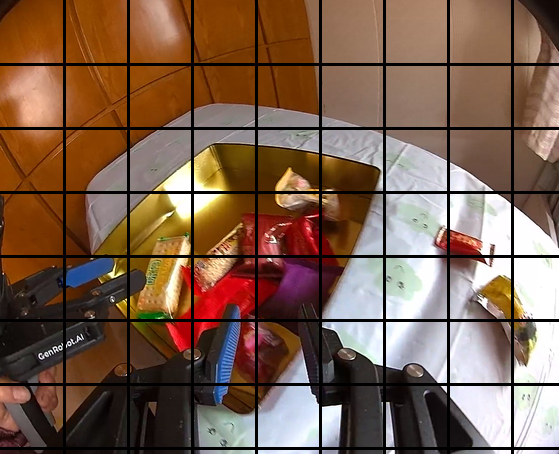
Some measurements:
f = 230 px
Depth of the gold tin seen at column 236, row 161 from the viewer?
371 mm.

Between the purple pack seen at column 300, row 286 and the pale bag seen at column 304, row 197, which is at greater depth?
The pale bag.

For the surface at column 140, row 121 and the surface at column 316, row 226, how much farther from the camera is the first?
414 mm.

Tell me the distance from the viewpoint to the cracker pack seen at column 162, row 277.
223 mm.

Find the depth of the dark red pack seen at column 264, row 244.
223 mm.

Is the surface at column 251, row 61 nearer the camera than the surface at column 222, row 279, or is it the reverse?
The surface at column 222, row 279.

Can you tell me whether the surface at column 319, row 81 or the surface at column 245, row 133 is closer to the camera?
The surface at column 245, row 133.

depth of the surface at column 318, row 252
226 mm.

